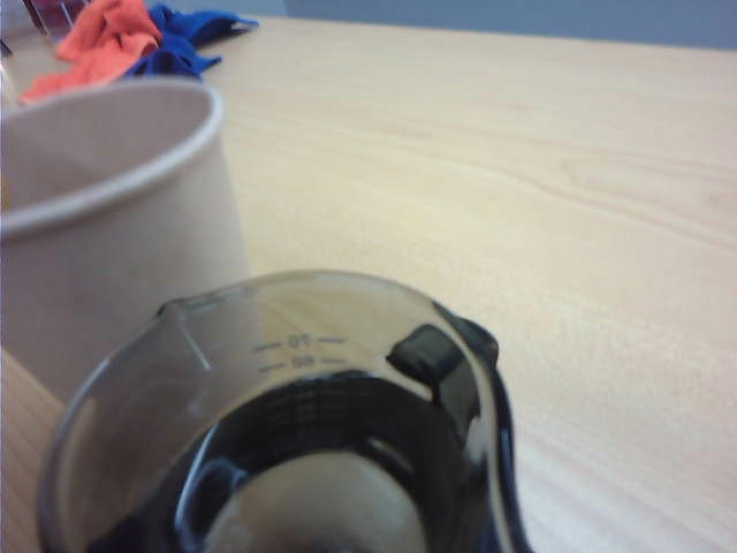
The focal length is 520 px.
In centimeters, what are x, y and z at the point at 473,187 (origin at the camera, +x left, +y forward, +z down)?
(-5.0, 26.4, -4.4)

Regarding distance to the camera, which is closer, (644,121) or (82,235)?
(82,235)

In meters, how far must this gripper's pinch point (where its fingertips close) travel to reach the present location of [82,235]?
0.063

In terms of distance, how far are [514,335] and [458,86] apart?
0.247 metres

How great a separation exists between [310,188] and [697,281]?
186 millimetres

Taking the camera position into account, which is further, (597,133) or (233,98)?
(233,98)

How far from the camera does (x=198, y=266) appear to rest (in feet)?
0.395

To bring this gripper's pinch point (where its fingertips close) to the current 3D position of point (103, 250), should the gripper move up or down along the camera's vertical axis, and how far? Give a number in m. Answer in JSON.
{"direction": "up", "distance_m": 0.042}

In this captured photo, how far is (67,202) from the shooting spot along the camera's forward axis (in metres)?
0.094

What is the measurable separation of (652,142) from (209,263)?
0.248 meters

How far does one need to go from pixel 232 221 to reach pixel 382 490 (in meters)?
0.073

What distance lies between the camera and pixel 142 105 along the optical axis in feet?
0.485

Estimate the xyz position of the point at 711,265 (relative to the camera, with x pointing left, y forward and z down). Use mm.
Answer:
(-126, 197, -3)

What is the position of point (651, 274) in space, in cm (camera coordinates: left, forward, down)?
(-10.4, 19.8, 0.0)

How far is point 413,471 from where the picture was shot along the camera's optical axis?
0.096 metres

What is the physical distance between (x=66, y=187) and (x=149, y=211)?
0.065 m

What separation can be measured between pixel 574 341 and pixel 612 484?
5.1 centimetres

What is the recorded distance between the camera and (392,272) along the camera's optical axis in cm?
21.9

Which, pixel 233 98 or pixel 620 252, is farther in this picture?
pixel 233 98

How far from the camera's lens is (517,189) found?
25.7 centimetres

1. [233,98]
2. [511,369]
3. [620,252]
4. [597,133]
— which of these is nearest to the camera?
[511,369]

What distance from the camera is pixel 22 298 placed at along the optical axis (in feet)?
0.341

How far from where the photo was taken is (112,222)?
9.9 centimetres

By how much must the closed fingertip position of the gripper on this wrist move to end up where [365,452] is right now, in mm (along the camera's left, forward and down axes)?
(-7, 5, -3)

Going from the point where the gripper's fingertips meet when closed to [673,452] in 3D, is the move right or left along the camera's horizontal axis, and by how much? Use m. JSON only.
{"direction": "right", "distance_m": 0.090}

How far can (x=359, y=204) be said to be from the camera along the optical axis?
26.6 cm

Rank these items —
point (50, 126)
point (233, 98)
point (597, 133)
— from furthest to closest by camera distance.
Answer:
point (233, 98) → point (597, 133) → point (50, 126)
